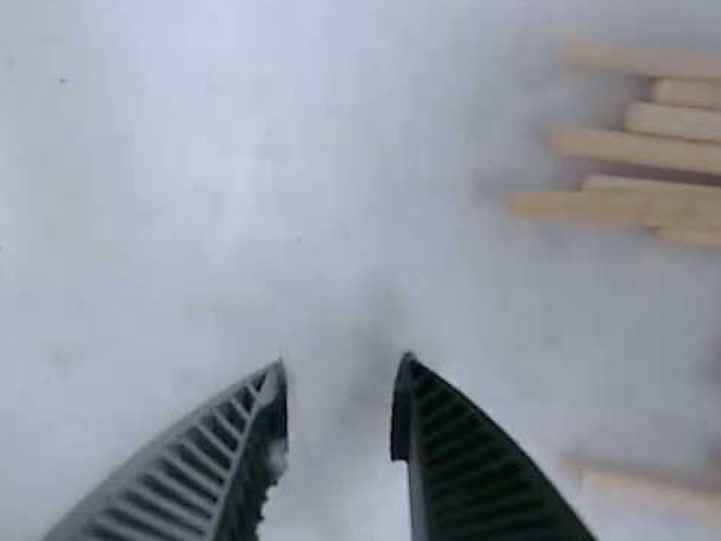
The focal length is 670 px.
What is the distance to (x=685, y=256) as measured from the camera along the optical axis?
138 millimetres

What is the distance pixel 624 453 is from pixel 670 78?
7.5cm

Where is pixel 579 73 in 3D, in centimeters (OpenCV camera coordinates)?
(4.5, -4.0, 14.1)

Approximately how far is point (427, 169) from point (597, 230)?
0.037 m

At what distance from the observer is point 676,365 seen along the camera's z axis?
0.457 feet

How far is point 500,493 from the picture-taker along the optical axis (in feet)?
0.312

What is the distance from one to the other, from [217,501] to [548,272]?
0.275 ft

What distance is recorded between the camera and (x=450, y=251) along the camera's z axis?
0.147 m

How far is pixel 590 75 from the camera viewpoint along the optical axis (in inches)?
5.54

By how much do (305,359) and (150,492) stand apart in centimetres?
6.3

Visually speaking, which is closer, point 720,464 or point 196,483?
point 196,483

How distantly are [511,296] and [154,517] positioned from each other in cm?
8.6

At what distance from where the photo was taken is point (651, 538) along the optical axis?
0.141 m

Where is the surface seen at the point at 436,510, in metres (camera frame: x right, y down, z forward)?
(0.011, 0.034, 0.097)

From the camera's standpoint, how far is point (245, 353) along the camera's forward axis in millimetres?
155

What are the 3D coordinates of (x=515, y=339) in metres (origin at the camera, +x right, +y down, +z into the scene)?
(0.033, 0.015, 0.145)

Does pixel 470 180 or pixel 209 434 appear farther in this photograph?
pixel 470 180

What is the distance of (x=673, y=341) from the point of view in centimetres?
13.9

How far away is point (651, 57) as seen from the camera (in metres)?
0.133

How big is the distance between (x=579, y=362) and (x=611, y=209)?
1.26 inches
